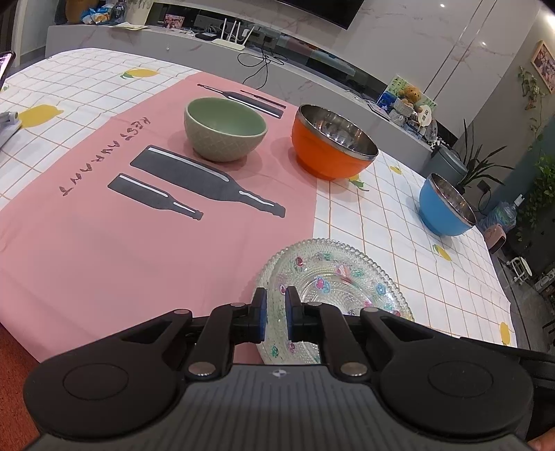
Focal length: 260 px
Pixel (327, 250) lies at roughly 9 in from the camera.
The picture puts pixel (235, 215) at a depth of 10 in.
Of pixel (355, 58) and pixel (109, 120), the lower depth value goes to pixel (109, 120).
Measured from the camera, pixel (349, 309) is 8 in away.
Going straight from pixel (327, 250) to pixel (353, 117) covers 58 in.
